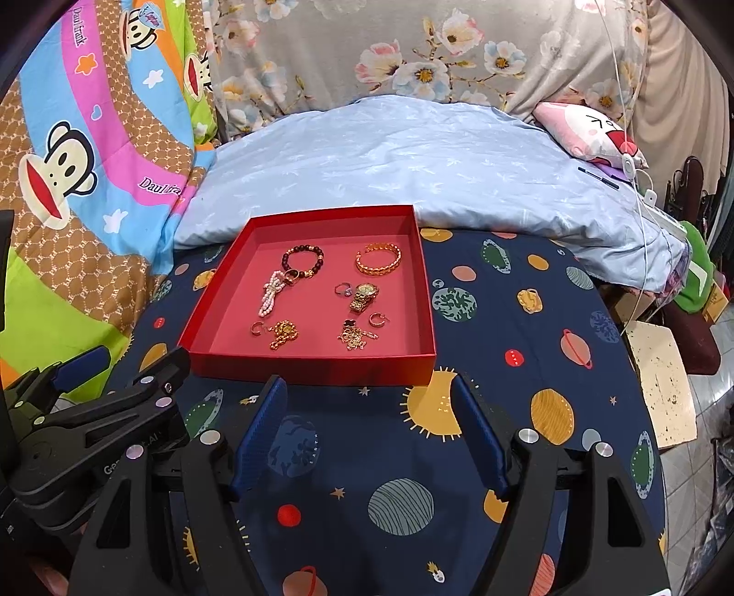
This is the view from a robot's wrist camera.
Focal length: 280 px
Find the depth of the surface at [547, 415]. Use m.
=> 0.207 m
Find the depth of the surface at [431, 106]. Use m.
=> 0.841 m
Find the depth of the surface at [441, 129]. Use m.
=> 0.722 m
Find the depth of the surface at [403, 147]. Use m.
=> 0.594 m
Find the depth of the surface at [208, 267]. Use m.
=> 0.400 m
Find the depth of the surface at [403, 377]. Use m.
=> 0.230 m
